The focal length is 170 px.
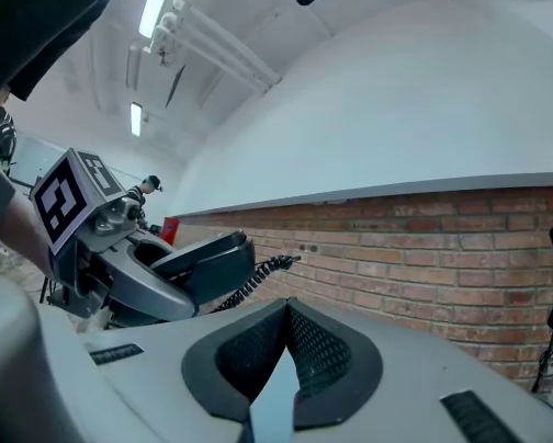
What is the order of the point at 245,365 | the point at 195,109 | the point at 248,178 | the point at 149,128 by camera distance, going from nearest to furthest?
the point at 245,365, the point at 248,178, the point at 195,109, the point at 149,128

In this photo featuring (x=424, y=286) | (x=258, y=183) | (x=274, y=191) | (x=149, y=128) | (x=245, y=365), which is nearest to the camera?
(x=245, y=365)

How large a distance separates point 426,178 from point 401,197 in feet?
0.557

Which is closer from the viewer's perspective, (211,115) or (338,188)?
(338,188)

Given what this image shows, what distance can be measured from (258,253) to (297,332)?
39.08 inches

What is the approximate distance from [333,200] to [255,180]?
575 mm

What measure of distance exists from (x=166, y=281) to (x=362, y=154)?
673 mm

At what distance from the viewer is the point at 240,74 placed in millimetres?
1384

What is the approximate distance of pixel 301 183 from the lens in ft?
2.477

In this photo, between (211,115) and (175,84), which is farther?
(211,115)

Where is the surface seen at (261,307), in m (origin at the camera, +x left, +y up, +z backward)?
(0.010, -0.054, -0.098)

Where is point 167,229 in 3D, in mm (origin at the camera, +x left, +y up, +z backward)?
(1403, -112, -1948)

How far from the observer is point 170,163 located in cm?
399.2

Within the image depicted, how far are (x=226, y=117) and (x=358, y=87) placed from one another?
2.419 m

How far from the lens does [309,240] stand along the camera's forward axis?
31.61 inches

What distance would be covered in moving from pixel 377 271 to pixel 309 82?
1.273 m

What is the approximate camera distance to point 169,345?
0.153ft

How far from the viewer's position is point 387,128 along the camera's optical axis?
0.488 meters

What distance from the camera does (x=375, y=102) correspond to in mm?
544

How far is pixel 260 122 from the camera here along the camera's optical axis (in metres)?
1.333

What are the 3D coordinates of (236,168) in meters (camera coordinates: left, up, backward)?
(0.352, 0.460, -1.388)

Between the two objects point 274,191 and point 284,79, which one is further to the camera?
point 284,79

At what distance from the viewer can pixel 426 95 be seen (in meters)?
0.381
